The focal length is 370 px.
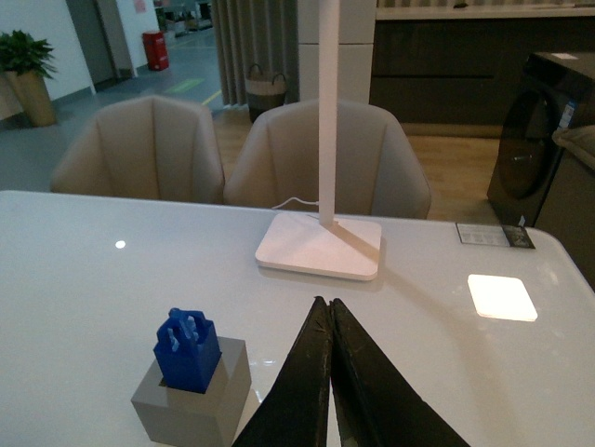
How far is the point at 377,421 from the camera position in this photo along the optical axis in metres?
0.061

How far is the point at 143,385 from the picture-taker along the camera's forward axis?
0.360m

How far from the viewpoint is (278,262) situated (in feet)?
2.098

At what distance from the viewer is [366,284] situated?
0.624 meters

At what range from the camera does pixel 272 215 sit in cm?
81.3

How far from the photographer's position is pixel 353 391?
0.238ft

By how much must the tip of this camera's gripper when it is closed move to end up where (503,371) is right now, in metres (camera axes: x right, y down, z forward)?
(0.261, 0.164, 0.380)

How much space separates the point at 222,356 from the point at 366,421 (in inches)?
13.79

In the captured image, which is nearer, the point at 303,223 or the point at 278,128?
the point at 303,223

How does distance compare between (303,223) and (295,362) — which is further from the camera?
(303,223)

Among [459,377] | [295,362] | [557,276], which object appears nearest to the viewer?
[295,362]

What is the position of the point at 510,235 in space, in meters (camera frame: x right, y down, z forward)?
(0.413, 0.014, 0.713)

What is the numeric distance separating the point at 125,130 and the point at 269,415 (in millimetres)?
1094

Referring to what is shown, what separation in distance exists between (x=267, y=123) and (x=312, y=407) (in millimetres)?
894

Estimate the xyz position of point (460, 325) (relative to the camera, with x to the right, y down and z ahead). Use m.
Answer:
(0.241, 0.144, 0.545)

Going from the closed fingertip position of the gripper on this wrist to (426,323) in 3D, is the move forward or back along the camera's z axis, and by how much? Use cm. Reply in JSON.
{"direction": "forward", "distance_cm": 45.0}

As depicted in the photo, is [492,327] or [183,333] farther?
[492,327]

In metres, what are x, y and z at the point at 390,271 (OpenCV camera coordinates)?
(0.163, 0.076, 0.648)

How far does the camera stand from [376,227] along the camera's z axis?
28.05 inches

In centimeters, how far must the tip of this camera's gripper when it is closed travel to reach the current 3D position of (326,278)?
54.4

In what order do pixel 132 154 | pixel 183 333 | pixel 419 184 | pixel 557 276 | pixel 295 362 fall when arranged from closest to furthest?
pixel 295 362
pixel 183 333
pixel 557 276
pixel 419 184
pixel 132 154

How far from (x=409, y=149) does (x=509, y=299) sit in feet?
1.389

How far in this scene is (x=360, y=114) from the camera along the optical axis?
0.895 m

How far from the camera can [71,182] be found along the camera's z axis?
946 millimetres

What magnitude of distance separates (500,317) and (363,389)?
57.9 centimetres

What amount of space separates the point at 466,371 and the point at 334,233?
32.1cm

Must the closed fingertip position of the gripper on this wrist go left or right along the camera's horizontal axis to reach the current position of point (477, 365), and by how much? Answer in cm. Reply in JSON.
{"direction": "right", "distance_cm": 23.1}
